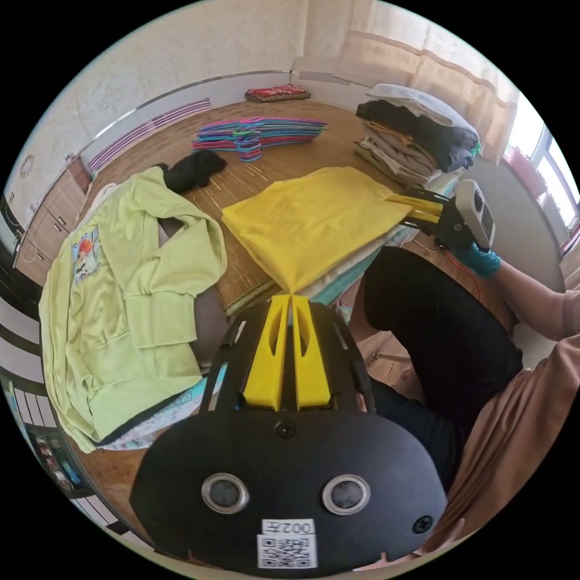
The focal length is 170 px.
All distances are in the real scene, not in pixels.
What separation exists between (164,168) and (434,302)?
2.593 feet

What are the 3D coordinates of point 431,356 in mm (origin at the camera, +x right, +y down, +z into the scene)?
(247, 111, 235)

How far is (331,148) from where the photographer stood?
0.488 metres

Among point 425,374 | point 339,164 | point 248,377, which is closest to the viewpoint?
point 248,377

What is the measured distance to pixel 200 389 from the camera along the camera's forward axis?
8.57 inches

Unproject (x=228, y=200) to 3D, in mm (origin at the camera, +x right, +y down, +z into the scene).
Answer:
(-149, -213, 336)

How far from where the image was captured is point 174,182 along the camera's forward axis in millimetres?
315

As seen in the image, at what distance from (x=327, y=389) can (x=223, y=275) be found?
0.817ft

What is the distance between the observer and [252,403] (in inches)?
2.37

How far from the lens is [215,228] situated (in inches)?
10.84

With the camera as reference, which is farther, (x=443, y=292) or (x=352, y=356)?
(x=443, y=292)

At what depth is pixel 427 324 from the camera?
0.808 feet

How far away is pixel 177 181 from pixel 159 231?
179mm

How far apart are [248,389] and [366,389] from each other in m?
0.050

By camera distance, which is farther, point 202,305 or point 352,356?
point 202,305

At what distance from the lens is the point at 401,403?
0.206m

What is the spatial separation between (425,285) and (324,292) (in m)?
0.192

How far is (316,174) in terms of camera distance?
35.1 centimetres

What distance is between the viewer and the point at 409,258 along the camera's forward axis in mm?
292

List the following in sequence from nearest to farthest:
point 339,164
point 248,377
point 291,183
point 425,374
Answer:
point 248,377
point 425,374
point 291,183
point 339,164

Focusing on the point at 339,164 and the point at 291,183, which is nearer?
the point at 291,183

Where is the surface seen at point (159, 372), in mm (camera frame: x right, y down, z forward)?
(-167, 97, 160)

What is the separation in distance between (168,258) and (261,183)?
0.297 m
